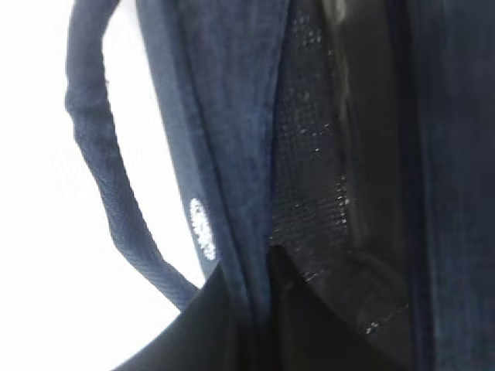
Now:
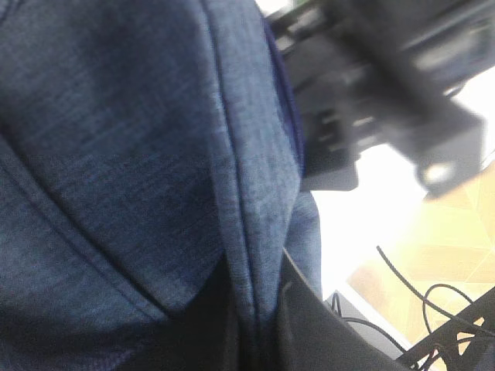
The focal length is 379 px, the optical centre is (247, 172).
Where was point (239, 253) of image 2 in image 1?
moved
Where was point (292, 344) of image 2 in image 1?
on the gripper
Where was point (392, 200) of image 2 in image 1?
out of view
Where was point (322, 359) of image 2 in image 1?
on the gripper
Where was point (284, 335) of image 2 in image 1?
on the gripper
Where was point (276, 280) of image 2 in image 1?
on the gripper
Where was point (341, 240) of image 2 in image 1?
out of view
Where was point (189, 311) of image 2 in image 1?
on the gripper
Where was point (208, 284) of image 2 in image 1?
on the gripper
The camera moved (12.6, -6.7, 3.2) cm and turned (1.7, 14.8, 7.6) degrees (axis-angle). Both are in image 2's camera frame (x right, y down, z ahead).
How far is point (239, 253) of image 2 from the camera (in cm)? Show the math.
In image 1: it moved, so can't triangulate
Depth ≈ 8.7 cm
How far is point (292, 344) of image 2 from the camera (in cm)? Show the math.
In image 1: it moves with the camera, so can't triangulate
Depth ≈ 7.1 cm
